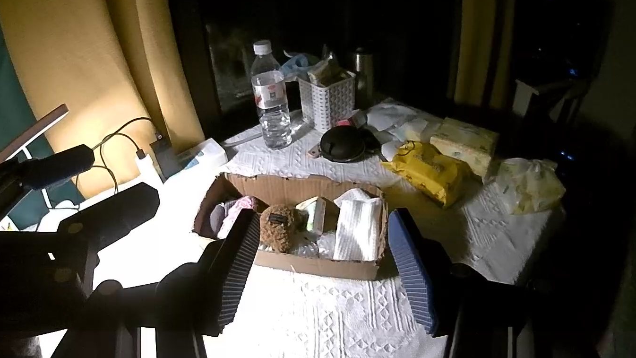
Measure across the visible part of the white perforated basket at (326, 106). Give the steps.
Real size ≈ 11.9 cm
Edges: (302, 107), (354, 99)
Size in the image = √((354 − 302)² + (107 − 99)²) = 53 px
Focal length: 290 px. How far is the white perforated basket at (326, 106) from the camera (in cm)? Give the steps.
Depth = focal length × real size ÷ size in the image = 290 × 11.9 ÷ 53 = 65.1 cm
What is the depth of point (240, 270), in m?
0.09
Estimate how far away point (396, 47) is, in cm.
86.6
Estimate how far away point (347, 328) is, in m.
0.30
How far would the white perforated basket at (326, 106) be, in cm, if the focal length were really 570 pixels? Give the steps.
Depth = focal length × real size ÷ size in the image = 570 × 11.9 ÷ 53 = 128.0 cm
